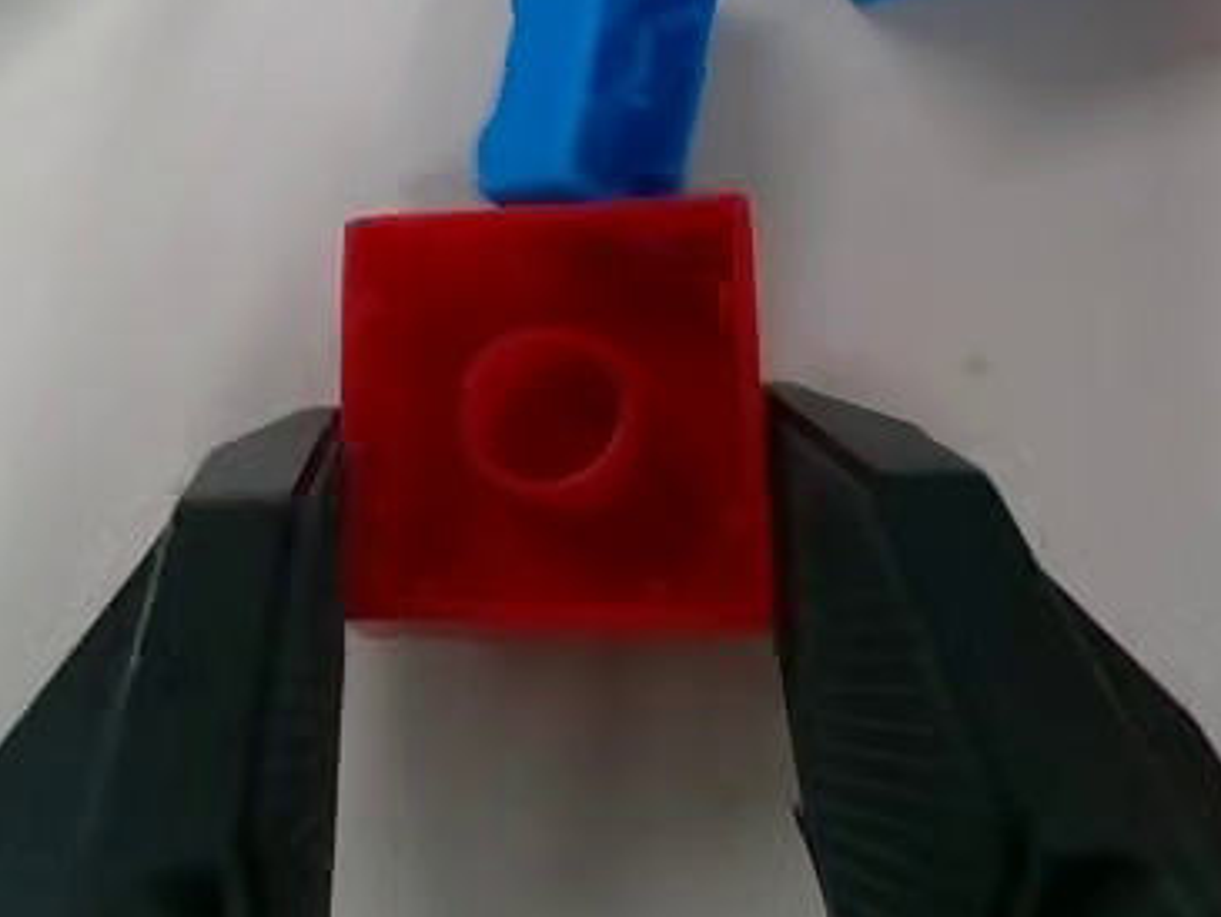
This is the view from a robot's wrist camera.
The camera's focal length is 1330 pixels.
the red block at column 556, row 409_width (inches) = 1.2
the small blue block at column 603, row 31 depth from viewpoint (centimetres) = 11.0
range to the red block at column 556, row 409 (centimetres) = 9.4
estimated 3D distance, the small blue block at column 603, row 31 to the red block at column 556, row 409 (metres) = 0.034
